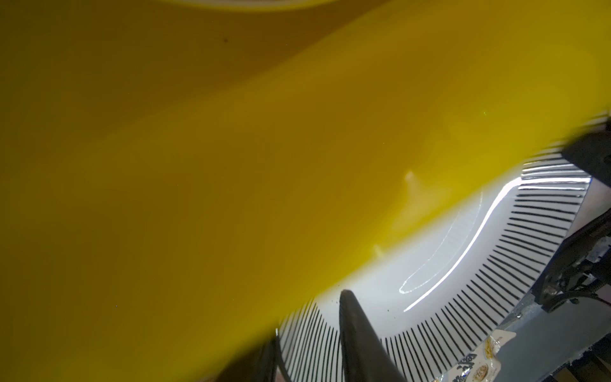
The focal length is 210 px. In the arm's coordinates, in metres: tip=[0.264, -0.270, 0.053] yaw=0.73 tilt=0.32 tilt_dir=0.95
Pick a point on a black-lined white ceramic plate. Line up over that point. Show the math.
Black-lined white ceramic plate: pixel (436, 297)
Spot straight below the gripper: (288, 255)
Offset right in the picture ≈ 0.121 m
Offset up in the picture ≈ -0.067 m
Picture right, in the arm's axes = (cos(yaw), sin(yaw)) = (cos(0.73), sin(0.73)) = (0.745, 0.667)
Picture up, in the arm's axes = (-sin(yaw), cos(yaw)) = (-0.667, 0.745)
Move = offset right × picture right + offset up × picture up = 0.121 × (0.745, 0.667) + (-0.067) × (-0.667, 0.745) = (0.135, 0.031) m
Target = tip + move = (0.264, -0.270) + (0.135, 0.031) = (0.399, -0.239) m
Distance to move = √(0.135² + 0.031²) = 0.139 m
Lined up to begin with (within 0.02 m)? 0.139 ≥ 0.02, so no
